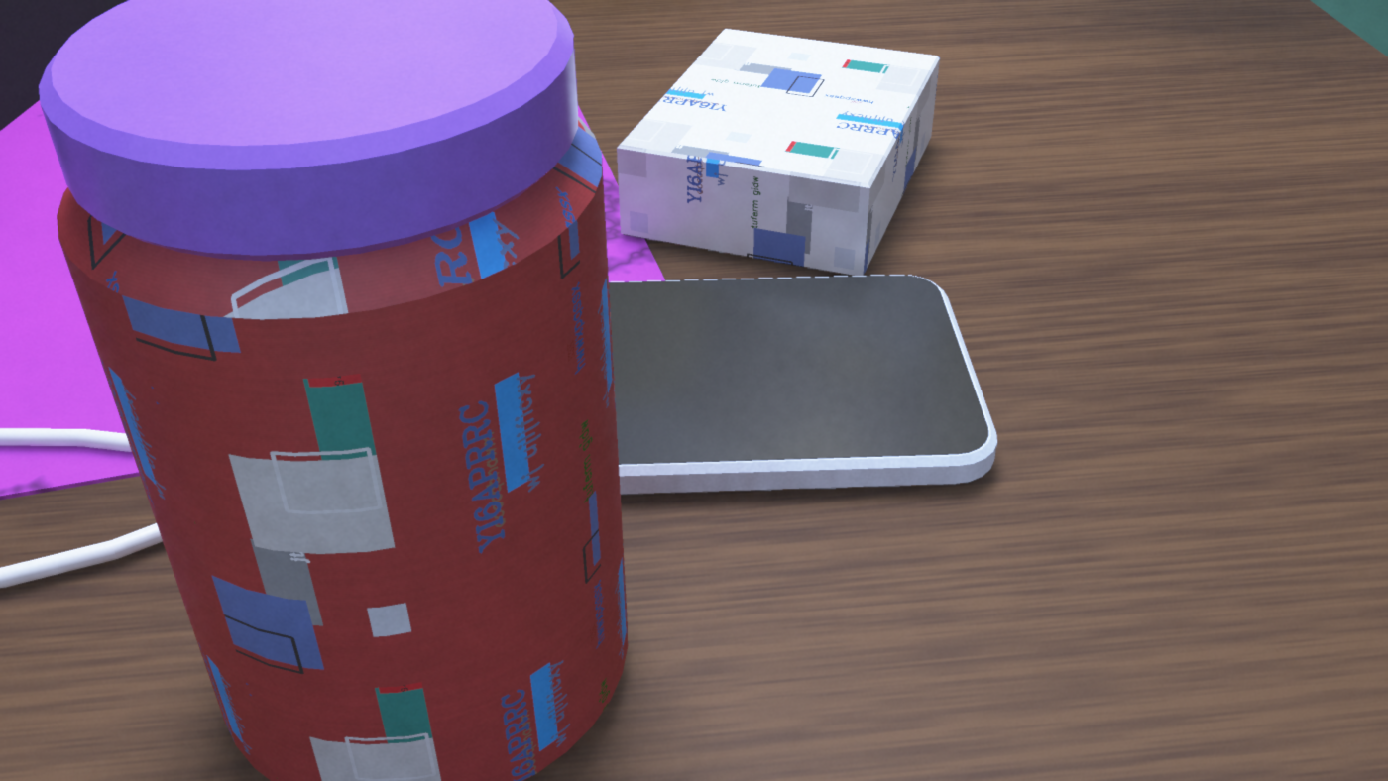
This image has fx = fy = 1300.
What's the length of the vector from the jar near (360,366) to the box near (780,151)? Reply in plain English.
I'd say 210 mm.
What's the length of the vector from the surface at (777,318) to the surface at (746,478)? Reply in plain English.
I'd say 57 mm.
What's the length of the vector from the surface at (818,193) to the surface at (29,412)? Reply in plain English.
I'd say 200 mm.
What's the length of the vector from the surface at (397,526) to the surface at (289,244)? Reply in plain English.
I'd say 43 mm.
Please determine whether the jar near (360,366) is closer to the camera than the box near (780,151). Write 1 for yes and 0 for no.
1
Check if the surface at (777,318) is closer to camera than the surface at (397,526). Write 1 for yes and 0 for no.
0
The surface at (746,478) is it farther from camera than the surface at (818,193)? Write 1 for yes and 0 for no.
0
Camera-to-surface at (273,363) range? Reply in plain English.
Around 158 mm.
